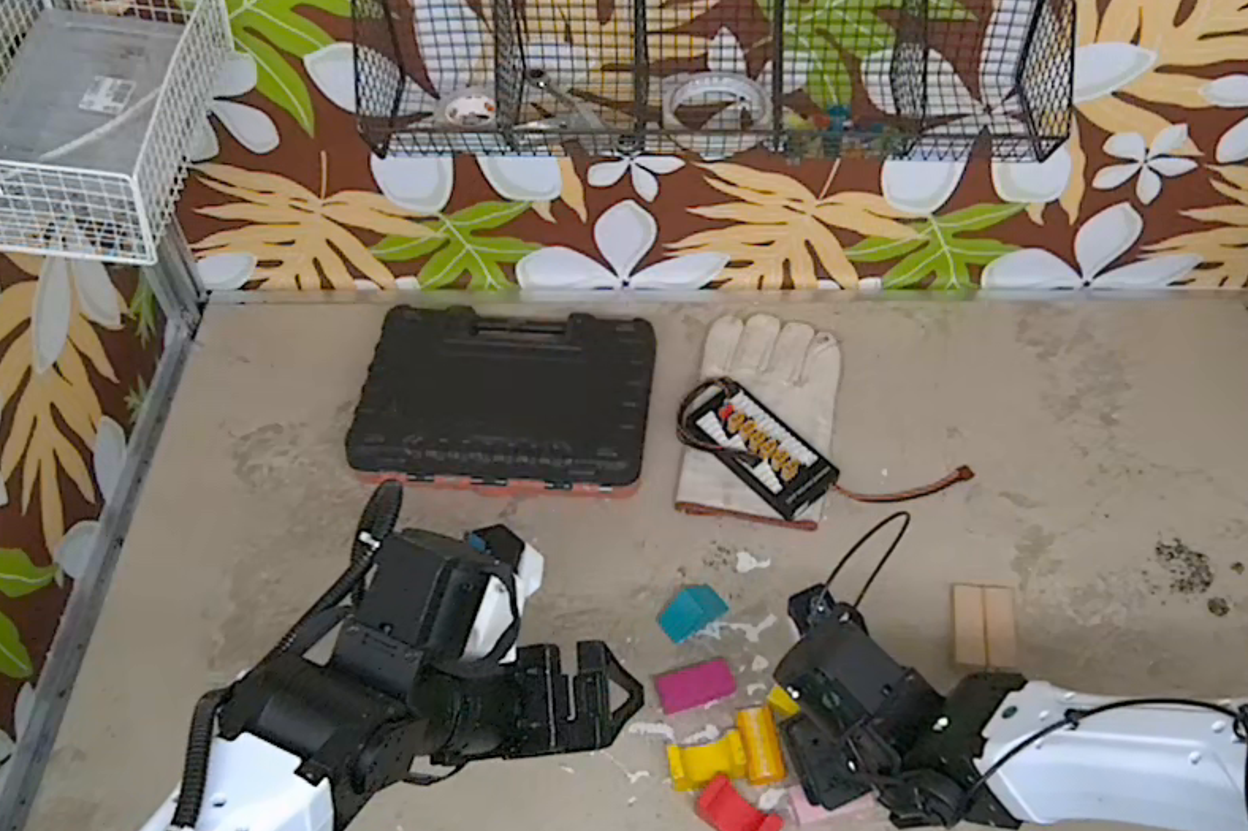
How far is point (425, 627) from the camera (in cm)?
62.5
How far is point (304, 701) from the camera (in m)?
0.57
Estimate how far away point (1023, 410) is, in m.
1.14
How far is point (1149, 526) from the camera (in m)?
1.06
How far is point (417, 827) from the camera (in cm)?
88.6
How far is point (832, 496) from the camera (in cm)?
106.4
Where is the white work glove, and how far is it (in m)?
(792, 371), 1.151 m
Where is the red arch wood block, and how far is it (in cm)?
(719, 803), 87.3 cm
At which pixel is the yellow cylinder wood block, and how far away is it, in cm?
(686, 763), 89.0 cm
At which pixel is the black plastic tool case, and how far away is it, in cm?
(463, 398), 109.1 cm
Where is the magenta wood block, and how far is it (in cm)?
(708, 681), 95.3 cm
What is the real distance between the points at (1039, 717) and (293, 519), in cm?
69.8
